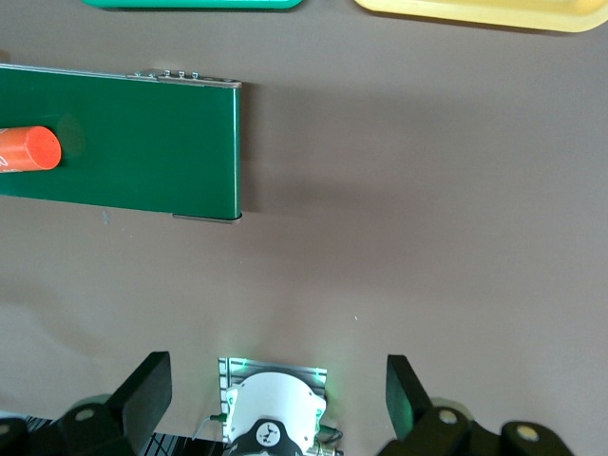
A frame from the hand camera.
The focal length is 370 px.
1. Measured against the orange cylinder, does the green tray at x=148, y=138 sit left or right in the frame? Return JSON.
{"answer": "right"}
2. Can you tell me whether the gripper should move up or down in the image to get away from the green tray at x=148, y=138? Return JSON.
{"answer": "down"}
